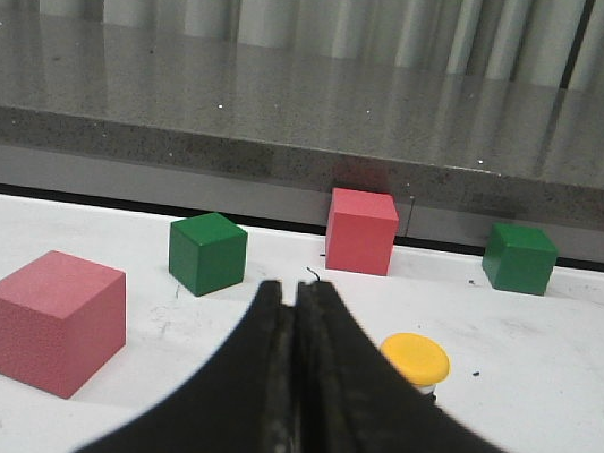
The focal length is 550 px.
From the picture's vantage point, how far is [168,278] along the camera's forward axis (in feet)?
1.589

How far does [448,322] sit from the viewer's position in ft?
1.571

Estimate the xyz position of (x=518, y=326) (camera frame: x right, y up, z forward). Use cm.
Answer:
(18.6, -8.6, 48.7)

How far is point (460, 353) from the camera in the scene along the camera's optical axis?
0.443 metres

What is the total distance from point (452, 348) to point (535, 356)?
0.223 feet

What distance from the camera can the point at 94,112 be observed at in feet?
1.857

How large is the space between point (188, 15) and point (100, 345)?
87.4cm

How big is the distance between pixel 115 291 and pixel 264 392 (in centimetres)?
31.6

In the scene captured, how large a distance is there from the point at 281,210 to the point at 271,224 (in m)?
0.022

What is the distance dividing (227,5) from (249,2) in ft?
0.212

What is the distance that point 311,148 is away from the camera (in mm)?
552

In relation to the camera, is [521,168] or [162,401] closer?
[162,401]

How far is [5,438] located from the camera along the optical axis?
1.045 ft

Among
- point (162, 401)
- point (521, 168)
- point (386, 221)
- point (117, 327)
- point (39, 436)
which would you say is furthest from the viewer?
point (521, 168)

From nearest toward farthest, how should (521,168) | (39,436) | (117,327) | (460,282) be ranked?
(39,436) → (117,327) → (460,282) → (521,168)

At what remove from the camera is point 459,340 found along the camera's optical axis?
0.458 m

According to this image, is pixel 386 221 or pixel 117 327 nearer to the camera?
pixel 117 327

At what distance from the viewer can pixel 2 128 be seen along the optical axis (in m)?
0.562

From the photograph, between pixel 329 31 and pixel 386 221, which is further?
pixel 329 31

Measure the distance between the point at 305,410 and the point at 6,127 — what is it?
22.43 inches

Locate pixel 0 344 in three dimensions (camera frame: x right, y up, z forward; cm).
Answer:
(-18.5, -7.2, 35.0)

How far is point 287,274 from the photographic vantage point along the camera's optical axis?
0.514 meters

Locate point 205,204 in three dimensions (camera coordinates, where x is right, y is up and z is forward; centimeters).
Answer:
(-10.3, 2.4, 59.3)
